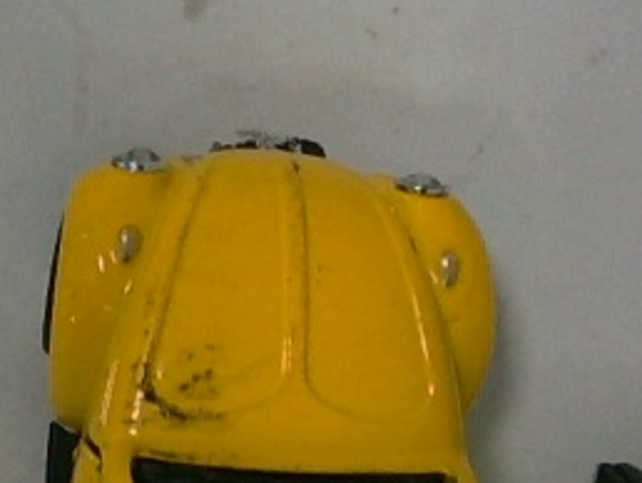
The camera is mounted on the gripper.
1. What's the distance to the yellow beetle toy at [277, 414] from the camera position (cm)? Leave out the unit.
9.5
2. Let me check the distance from the point at [543, 327] to the point at [31, 454]. Answer in cm. Leave out the unit.
7.3
3. Taking depth into account, what's the distance between the point at [143, 75] and the yellow beetle toy at [277, 414] (cm)? Leave out the unit.
6.2
